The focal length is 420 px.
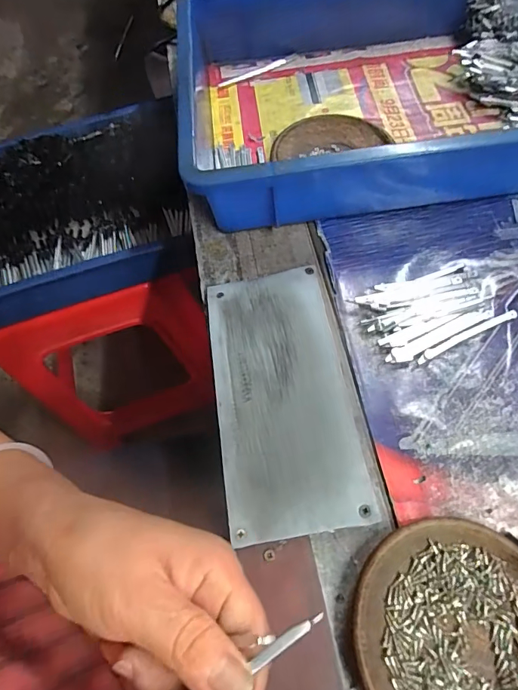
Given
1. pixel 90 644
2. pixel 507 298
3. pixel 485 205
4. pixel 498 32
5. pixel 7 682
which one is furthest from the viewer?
pixel 498 32

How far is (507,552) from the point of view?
243 millimetres

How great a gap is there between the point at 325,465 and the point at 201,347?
45.1 cm

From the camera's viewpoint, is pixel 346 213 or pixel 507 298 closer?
pixel 507 298

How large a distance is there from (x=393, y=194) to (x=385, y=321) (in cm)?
12.3

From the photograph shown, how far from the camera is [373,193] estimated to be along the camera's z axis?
1.160 ft

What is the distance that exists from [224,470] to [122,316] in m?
0.387

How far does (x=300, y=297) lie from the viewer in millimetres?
342

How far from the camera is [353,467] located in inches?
11.00

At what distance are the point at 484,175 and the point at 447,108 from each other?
13.1 cm

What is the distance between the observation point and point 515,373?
301 millimetres

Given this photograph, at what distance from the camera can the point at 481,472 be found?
0.273 meters

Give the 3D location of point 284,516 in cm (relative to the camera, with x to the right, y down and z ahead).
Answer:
(1.7, 10.9, 27.2)

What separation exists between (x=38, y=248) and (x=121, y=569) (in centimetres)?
54.2

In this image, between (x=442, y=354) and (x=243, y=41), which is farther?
(x=243, y=41)

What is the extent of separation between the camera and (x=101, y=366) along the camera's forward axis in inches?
42.02

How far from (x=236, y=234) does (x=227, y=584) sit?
0.282m

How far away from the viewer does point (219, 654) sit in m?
0.177

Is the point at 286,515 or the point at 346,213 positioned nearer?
the point at 286,515

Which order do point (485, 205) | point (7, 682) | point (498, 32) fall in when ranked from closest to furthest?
point (7, 682)
point (485, 205)
point (498, 32)

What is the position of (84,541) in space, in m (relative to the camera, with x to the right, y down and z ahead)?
(-0.078, 0.089, 0.200)

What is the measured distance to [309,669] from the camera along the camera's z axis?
241mm

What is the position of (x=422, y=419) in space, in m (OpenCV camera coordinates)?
(0.117, 0.053, 0.294)
